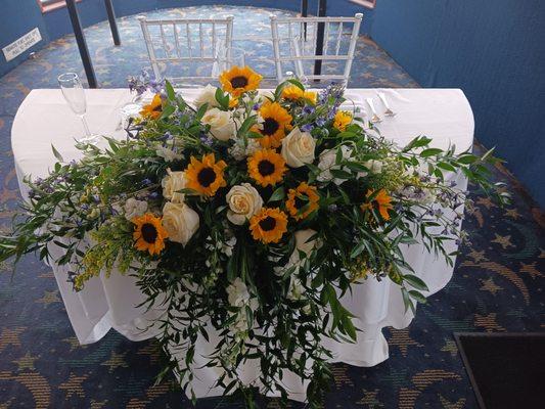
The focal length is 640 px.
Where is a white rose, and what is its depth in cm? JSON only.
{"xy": [180, 222], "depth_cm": 116.1}
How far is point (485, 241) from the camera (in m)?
2.25
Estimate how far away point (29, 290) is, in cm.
207.0
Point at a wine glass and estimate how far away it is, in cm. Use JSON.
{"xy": [76, 101], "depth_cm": 170.1}
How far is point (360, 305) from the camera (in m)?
1.56
